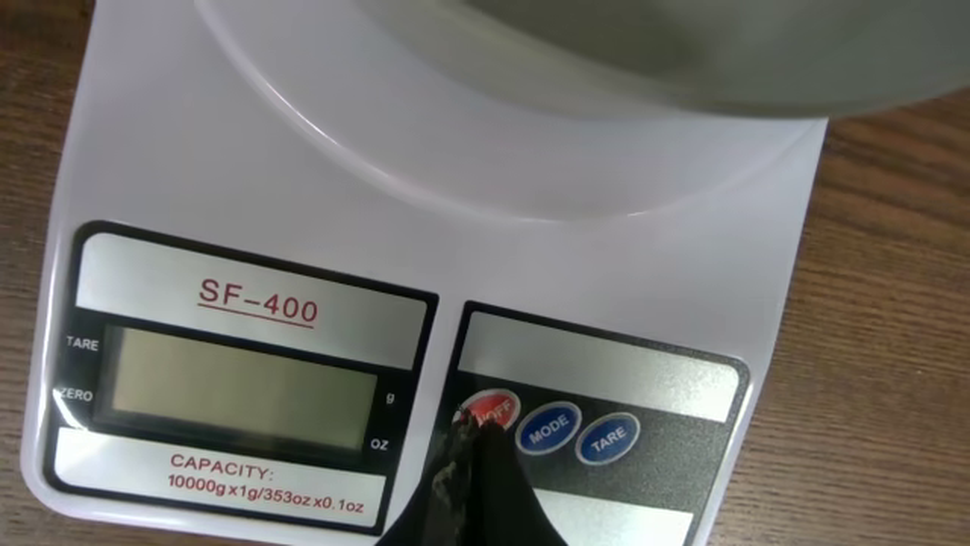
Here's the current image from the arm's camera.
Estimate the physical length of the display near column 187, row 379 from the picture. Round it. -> Roughly 5 centimeters.
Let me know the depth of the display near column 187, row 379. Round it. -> Roughly 10 centimeters.
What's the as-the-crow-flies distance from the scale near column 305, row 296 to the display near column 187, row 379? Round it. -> Roughly 3 centimeters.
